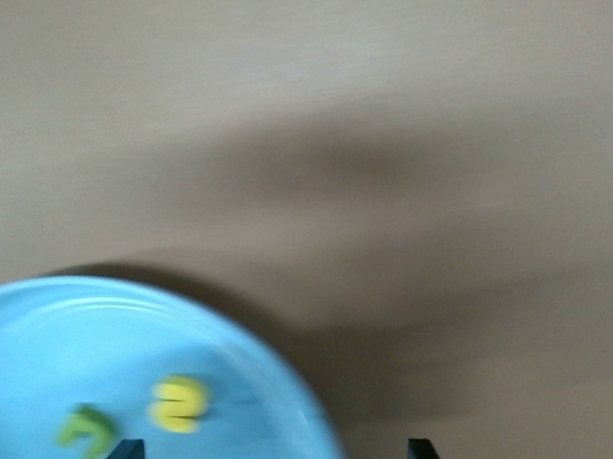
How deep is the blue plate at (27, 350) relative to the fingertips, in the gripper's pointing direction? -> 3.2 centimeters
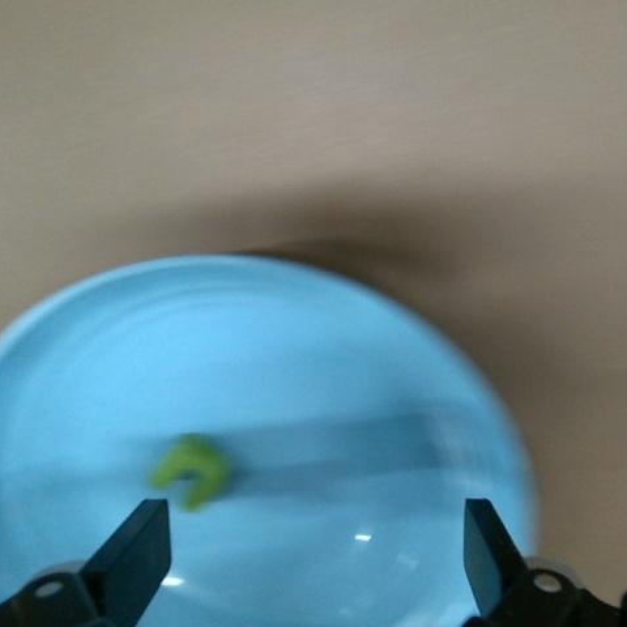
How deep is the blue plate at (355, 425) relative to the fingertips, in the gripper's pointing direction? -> 1.5 centimeters
